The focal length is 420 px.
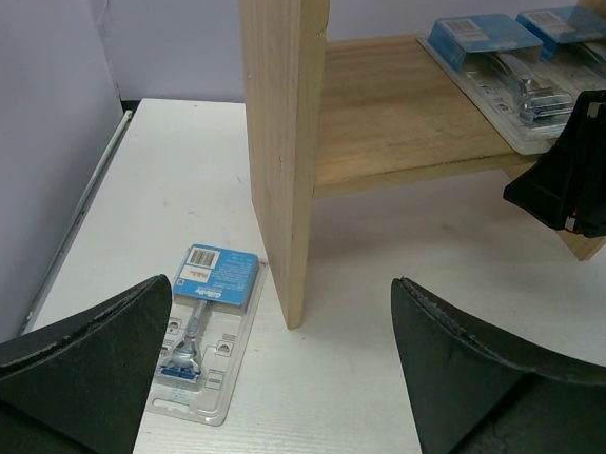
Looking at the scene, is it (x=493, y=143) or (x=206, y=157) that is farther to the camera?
(x=206, y=157)

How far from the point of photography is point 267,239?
1.519ft

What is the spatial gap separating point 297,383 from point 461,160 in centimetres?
25.9

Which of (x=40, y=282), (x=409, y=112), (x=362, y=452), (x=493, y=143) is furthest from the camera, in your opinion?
(x=40, y=282)

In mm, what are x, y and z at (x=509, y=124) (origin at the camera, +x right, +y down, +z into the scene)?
(168, -83, 339)

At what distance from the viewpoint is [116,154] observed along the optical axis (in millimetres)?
614

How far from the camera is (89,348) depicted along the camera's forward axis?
0.292ft

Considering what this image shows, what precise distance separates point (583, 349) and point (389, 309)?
212mm

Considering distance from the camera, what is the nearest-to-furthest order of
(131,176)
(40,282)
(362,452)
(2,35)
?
(362,452) → (2,35) → (40,282) → (131,176)

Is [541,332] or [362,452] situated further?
[541,332]

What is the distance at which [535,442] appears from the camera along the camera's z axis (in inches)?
2.42

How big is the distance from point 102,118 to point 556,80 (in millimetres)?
621

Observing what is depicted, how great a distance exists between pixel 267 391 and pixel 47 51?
0.487 meters

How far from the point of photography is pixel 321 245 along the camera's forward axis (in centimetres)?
52.3

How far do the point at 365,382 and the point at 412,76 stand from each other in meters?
0.300

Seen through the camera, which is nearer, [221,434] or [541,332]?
[221,434]

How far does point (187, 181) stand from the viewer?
1.918 ft

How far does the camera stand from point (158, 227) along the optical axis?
530 mm

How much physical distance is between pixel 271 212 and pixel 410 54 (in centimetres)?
20.9

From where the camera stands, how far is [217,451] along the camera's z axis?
366 mm

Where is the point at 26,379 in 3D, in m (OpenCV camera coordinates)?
(-0.047, 0.026, 0.068)

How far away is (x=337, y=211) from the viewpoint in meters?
0.562

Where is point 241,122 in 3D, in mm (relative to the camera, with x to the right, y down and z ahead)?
(-100, -170, 677)
